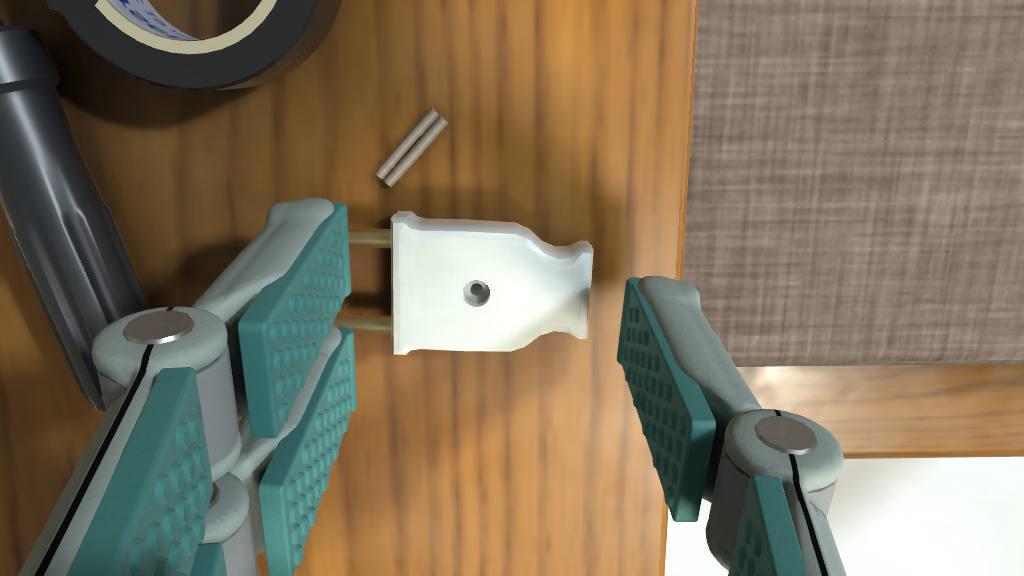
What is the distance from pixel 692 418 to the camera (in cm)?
10.3

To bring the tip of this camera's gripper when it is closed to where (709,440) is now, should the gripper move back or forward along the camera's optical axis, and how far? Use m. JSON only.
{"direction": "back", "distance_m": 0.029}

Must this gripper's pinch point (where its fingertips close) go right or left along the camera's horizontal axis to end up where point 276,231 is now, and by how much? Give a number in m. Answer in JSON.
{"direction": "left", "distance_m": 0.034}

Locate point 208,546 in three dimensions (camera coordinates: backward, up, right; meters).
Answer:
(-0.095, -0.033, -0.038)

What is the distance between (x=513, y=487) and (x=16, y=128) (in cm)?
12.8

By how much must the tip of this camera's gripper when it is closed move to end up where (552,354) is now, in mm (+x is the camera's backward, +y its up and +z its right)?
(-40, -3, 14)

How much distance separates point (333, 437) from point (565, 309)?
52 millimetres

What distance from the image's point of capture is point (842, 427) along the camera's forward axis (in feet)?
1.15

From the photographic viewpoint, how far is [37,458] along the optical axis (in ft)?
0.58

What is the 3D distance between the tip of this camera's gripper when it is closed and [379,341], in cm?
4.6

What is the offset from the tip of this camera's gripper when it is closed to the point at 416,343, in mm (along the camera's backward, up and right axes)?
(-24, 1, -15)

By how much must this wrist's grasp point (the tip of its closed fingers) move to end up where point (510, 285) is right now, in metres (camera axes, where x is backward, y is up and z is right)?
(-0.021, 0.013, 0.004)

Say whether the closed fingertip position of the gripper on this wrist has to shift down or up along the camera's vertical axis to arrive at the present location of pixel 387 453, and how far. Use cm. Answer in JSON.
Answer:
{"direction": "down", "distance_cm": 2.7}

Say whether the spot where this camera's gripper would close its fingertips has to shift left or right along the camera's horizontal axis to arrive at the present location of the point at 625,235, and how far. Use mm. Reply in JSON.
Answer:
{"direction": "right", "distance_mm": 29}

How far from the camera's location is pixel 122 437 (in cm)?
7.3

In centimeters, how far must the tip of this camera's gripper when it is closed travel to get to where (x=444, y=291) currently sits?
2.6

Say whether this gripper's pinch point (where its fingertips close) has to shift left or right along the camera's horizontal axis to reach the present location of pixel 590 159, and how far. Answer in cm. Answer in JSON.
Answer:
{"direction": "right", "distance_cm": 2.1}

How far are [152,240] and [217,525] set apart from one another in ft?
0.29

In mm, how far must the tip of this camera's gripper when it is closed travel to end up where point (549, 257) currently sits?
30

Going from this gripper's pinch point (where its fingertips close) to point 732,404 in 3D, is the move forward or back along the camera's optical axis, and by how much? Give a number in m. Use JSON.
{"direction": "back", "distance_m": 0.026}
